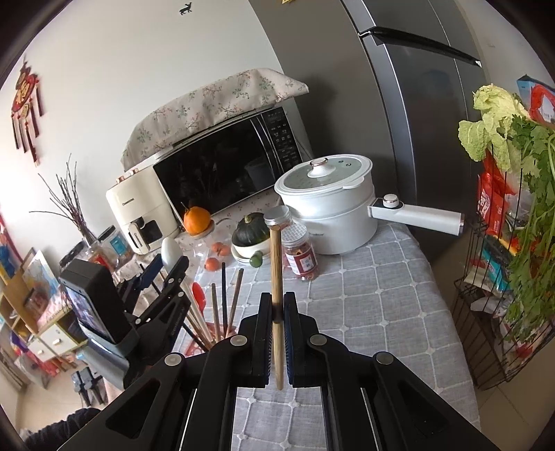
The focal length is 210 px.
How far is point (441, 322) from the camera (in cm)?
26.0
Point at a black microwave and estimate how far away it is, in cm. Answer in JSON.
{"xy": [226, 165], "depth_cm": 60.7}
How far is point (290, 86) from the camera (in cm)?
49.3
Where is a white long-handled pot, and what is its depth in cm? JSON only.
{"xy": [328, 194], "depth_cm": 38.5}
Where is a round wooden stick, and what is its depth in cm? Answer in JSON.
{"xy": [278, 337], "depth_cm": 11.7}
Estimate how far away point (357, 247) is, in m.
0.466
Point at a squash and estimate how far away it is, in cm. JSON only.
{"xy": [251, 230], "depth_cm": 53.6}
